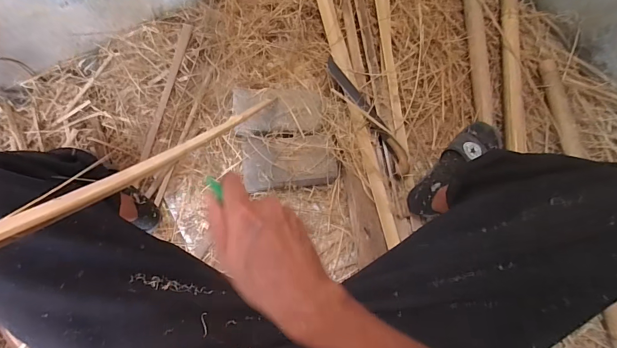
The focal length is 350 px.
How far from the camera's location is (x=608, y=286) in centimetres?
34.5

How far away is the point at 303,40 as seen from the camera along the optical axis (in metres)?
0.92

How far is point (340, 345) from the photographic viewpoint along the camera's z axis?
0.849 ft

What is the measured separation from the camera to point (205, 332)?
377 millimetres

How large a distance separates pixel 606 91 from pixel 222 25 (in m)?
0.97

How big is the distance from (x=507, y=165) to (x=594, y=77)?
0.60 m

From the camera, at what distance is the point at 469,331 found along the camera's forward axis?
38.1 cm

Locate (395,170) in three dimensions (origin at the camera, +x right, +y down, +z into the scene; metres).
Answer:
(0.195, -0.008, 0.820)

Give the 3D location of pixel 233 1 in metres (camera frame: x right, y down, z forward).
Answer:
(-0.199, -0.456, 0.914)

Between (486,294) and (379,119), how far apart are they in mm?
541

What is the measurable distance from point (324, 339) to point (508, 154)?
0.45 meters

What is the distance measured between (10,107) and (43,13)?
0.819 ft

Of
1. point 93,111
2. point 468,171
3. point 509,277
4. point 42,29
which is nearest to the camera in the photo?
point 509,277

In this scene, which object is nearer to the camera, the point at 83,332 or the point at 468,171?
the point at 83,332

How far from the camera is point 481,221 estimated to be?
1.381 ft

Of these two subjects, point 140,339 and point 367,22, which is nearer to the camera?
point 140,339

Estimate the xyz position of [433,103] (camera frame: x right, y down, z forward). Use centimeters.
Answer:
(31.0, -17.6, 89.6)

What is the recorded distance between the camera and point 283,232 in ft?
0.91

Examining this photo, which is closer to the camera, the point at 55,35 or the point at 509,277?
the point at 509,277

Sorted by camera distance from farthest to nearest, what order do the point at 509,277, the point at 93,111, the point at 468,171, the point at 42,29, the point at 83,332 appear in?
the point at 93,111 → the point at 42,29 → the point at 468,171 → the point at 509,277 → the point at 83,332

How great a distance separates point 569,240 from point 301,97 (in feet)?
1.94

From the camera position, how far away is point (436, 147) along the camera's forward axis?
88.4 centimetres

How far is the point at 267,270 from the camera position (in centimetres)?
26.6
